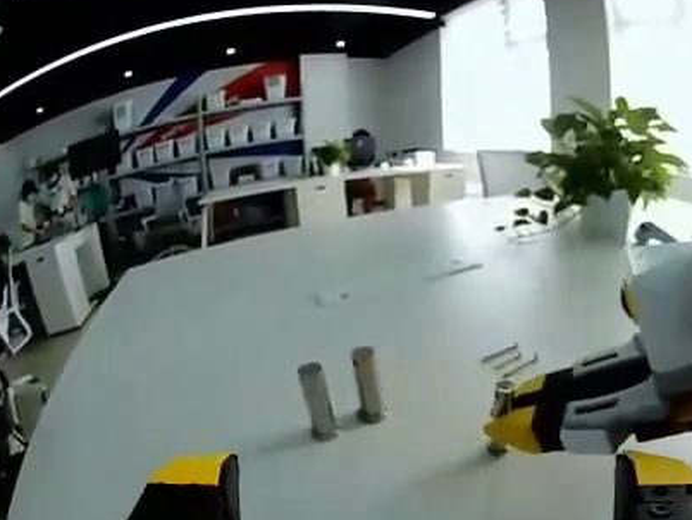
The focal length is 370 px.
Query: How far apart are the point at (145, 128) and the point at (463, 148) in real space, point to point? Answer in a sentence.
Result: My estimate is 14.3 feet.
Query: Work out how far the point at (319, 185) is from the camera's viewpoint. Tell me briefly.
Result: Depth: 9.5 feet.
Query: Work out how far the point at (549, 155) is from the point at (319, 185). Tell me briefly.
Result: roughly 7.6 feet
